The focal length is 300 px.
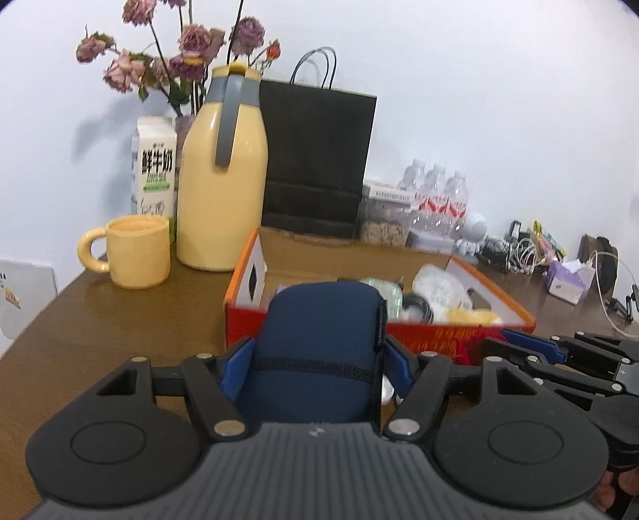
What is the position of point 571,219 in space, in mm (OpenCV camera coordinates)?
(978, -185, 830)

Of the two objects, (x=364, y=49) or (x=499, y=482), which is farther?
(x=364, y=49)

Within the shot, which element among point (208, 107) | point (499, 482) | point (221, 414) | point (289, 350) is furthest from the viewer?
point (208, 107)

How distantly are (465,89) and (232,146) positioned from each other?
654mm

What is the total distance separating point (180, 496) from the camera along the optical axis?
0.118 ft

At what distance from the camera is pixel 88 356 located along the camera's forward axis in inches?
8.41

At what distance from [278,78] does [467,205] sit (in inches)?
23.50

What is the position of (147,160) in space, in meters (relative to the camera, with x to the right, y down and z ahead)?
(-0.290, -0.182, 0.424)

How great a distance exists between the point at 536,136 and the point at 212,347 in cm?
103.5

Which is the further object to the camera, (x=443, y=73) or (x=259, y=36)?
(x=443, y=73)

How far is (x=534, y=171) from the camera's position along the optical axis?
737 millimetres

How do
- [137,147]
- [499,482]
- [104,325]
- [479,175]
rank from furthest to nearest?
[479,175], [137,147], [104,325], [499,482]

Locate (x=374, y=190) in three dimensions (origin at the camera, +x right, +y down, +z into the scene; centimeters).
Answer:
(10.3, -14.2, 53.0)

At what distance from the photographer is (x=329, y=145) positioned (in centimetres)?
53.4

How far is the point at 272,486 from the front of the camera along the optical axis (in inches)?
1.64

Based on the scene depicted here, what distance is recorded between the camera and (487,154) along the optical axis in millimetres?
700

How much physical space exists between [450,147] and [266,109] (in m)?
0.476

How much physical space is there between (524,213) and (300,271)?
788mm

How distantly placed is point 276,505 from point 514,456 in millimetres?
47

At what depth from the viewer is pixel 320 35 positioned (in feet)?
1.740

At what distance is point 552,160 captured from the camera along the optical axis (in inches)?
28.74

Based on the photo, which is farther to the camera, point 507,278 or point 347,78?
point 507,278

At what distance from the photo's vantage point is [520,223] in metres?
0.772
